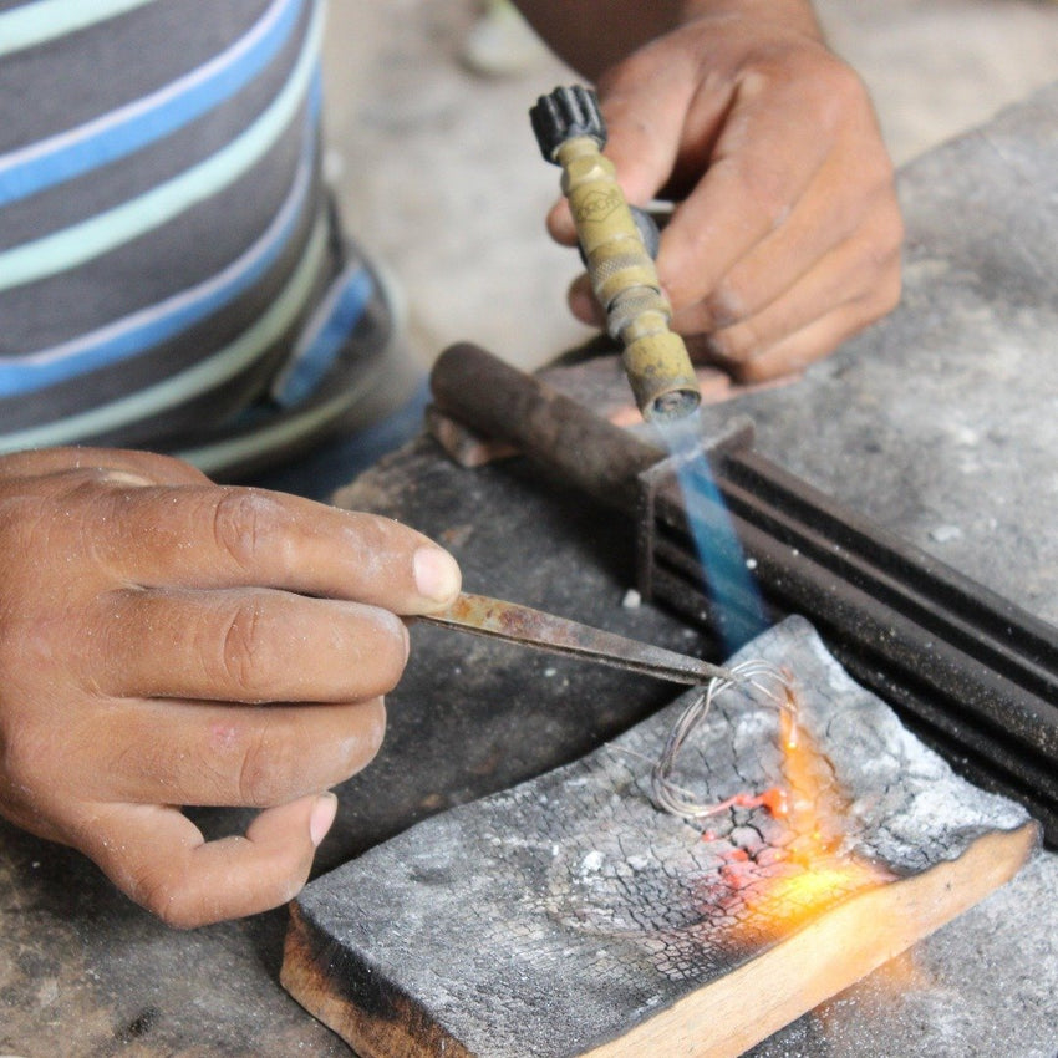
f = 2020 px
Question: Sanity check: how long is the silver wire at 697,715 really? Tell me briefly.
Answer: 4.2 cm.

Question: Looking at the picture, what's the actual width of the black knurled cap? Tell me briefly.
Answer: Maybe 1.7 cm.

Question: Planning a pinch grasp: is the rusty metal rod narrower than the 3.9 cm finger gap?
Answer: Yep

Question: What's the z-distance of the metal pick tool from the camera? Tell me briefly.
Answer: 44.6 cm, roughly.

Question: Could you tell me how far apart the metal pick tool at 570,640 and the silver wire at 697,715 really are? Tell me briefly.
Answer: Roughly 4.1 cm in a straight line.

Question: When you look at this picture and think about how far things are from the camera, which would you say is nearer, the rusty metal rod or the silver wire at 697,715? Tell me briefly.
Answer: the silver wire

